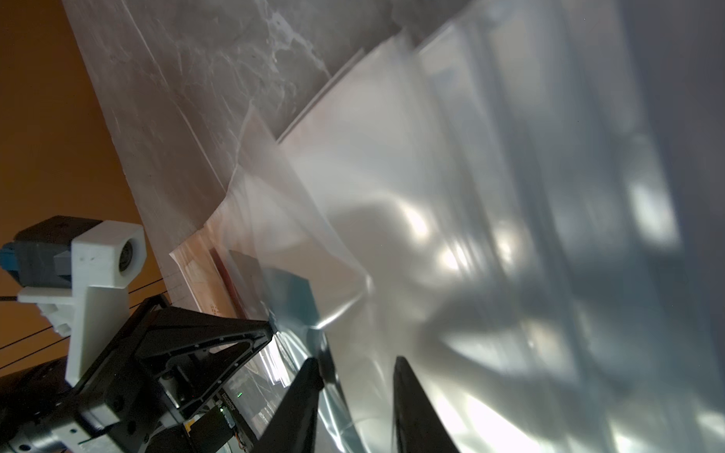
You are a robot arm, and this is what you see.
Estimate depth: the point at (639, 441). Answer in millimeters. 74 mm.
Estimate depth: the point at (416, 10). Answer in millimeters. 75 mm.
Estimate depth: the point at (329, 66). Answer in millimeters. 101 mm.
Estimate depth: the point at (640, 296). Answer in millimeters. 65 mm.
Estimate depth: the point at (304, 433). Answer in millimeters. 73 mm.
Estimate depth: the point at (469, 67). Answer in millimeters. 71 mm.
